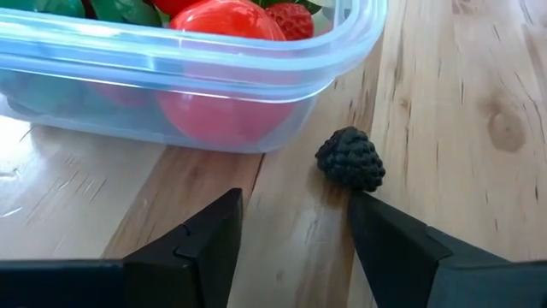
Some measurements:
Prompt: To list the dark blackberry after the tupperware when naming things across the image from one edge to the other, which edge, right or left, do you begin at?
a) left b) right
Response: a

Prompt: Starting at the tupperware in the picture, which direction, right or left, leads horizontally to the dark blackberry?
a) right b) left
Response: a

